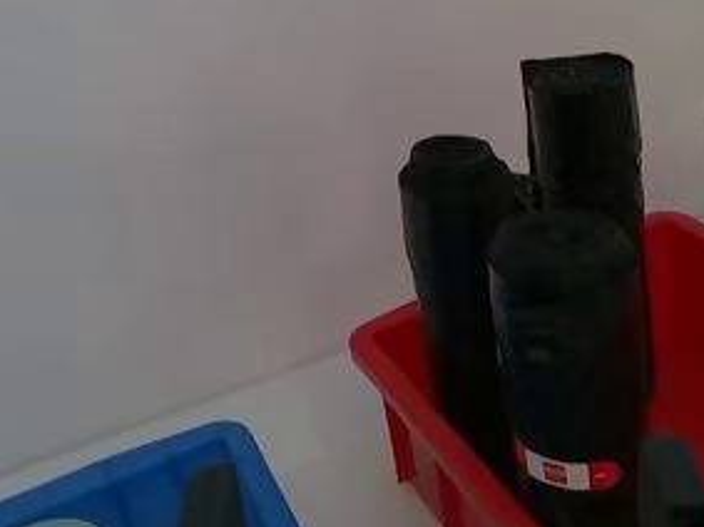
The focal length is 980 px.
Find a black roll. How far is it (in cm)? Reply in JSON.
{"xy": [563, 267], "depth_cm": 26.0}
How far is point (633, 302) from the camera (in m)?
0.268
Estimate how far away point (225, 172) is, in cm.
46.6
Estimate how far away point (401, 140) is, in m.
0.502
